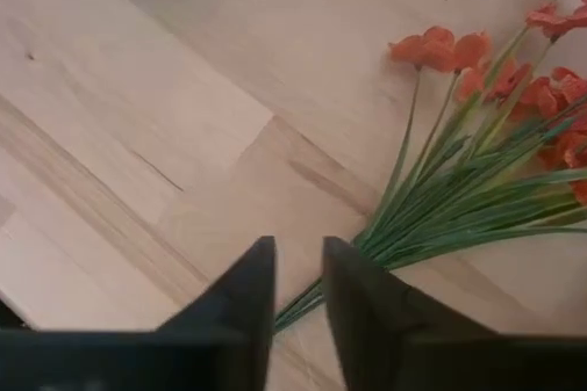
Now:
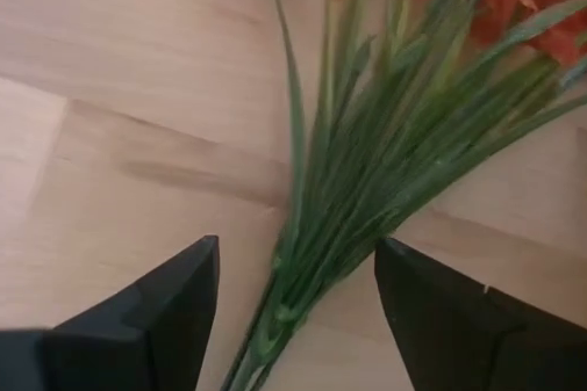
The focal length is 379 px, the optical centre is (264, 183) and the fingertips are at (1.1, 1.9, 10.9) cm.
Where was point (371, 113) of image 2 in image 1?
[442, 186]
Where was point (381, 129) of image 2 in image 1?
[445, 197]
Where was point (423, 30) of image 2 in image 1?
[499, 149]
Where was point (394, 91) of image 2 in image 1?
[461, 179]
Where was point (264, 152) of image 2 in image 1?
[370, 182]
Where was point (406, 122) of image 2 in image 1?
[456, 201]
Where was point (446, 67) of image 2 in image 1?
[497, 179]
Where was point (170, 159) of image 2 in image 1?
[315, 167]
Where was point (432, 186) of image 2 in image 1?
[459, 242]
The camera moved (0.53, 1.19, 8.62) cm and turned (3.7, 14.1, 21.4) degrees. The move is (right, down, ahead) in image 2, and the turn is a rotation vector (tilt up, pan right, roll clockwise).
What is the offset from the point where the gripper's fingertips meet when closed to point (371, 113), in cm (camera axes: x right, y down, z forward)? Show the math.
In image 1: (442, 186)
Lens distortion: small
With the camera's turn undone = (442, 186) rotated by (-3.7, -14.1, -21.4) degrees = (334, 165)
Shift in y = 165 − 113 = 52 px
Pixels from centre = 165 − 183 = -18 px
Depth = (focal length × move down − pixels from centre × move ahead) ÷ shift = (379 × 1.19 − (-18) × 8.62) ÷ 52 = (451.01 − (-155.16)) ÷ 52 = 606.17 ÷ 52 = 11.7 cm
Right of the camera = (x − centre x) × depth ÷ focal length = (371 − 264) × 11.7 ÷ 379 = 3.3 cm
Down from the camera = (y − centre y) × depth ÷ focal length = (113 − 183) × 11.7 ÷ 379 = -2.2 cm
From the fingertips = (right, down, depth) − fingertips = (3.3, -2.2, 11.7) − (1.1, 1.9, 10.9) = (2.2, -4.1, 0.8) cm
Is that point where the fingertips would close? no
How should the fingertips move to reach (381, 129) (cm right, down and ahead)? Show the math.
In image 1: (445, 197)
Lens distortion: small
With the camera's turn undone = (445, 197) rotated by (-3.7, -14.1, -21.4) degrees = (340, 174)
Shift in y = 174 − 129 = 45 px
Pixels from centre = 174 − 183 = -9 px
Depth = (focal length × move down − pixels from centre × move ahead) ÷ shift = (379 × 1.19 − (-9) × 8.62) ÷ 45 = (451.01 − (-77.58)) ÷ 45 = 528.59 ÷ 45 = 11.7 cm
Right of the camera = (x − centre x) × depth ÷ focal length = (381 − 264) × 11.7 ÷ 379 = 3.6 cm
Down from the camera = (y − centre y) × depth ÷ focal length = (129 − 183) × 11.7 ÷ 379 = -1.7 cm
From the fingertips = (right, down, depth) − fingertips = (3.6, -1.7, 11.7) − (1.1, 1.9, 10.9) = (2.5, -3.6, 0.8) cm
Is that point where the fingertips would close? no
